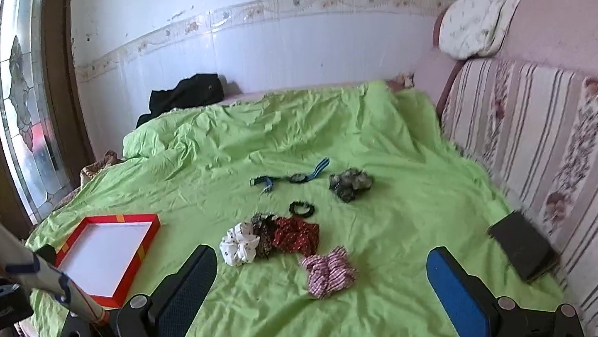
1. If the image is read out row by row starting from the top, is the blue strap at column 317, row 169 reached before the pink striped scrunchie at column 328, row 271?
yes
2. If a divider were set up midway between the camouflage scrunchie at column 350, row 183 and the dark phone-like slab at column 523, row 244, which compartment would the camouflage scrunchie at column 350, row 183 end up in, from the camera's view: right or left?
left
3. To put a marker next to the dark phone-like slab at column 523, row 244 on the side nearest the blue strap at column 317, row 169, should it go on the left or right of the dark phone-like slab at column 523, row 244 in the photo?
left
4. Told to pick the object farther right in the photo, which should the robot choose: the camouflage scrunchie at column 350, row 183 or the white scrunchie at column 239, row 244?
the camouflage scrunchie
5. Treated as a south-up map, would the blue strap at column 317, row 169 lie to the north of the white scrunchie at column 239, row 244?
no
